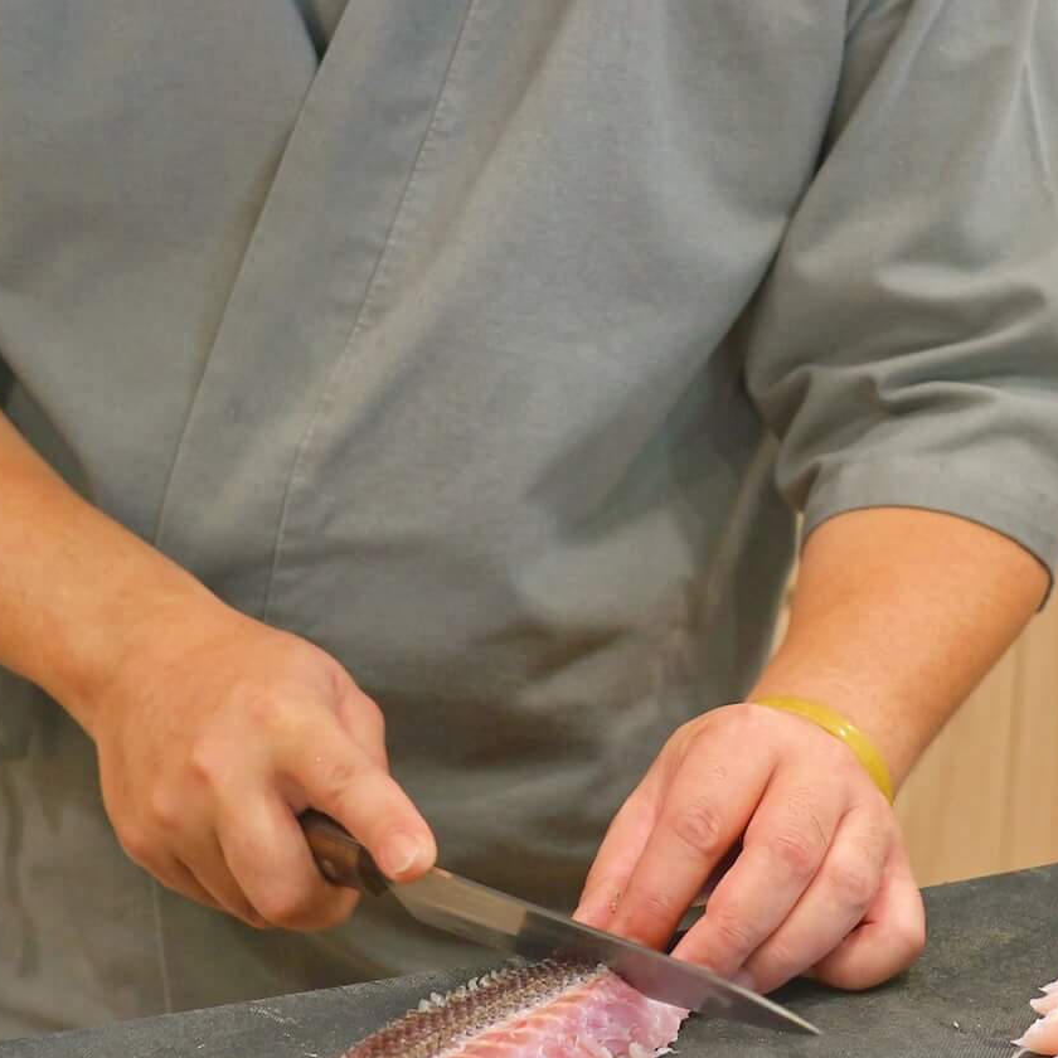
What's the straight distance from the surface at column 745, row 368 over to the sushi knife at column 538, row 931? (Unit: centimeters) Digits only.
28
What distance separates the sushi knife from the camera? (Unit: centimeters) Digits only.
122
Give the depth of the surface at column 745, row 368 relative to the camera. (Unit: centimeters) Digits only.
143
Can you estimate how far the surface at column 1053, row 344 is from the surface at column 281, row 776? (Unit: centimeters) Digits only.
33
